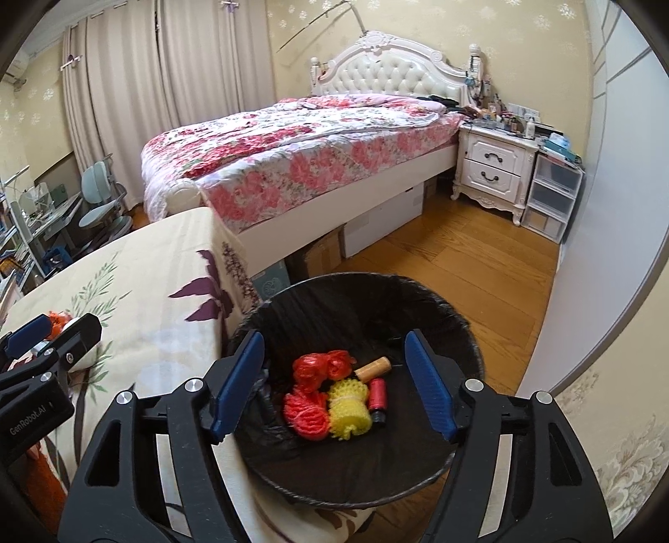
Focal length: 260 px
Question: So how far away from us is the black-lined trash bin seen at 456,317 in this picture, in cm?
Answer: It's 25.9 centimeters away.

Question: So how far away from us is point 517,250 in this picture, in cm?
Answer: It's 119.1 centimeters away.

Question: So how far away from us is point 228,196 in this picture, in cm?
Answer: It's 64.7 centimeters away.

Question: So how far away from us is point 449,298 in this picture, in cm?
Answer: It's 100.3 centimeters away.

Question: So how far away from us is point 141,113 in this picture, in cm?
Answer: It's 171.4 centimeters away.

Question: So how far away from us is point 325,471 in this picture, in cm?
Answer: It's 19.4 centimeters away.

